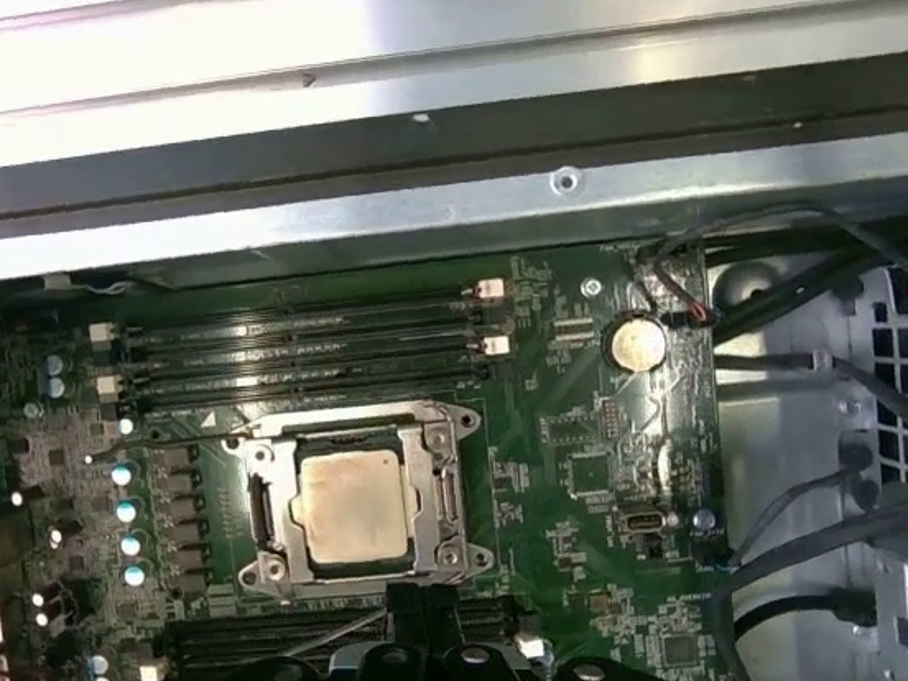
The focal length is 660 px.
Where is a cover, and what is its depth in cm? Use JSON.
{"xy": [435, 504], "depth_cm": 25.1}
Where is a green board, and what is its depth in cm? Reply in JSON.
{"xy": [579, 436], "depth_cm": 25.3}
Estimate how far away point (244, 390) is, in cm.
25.9
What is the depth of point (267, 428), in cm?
25.9
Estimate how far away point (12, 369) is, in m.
0.266
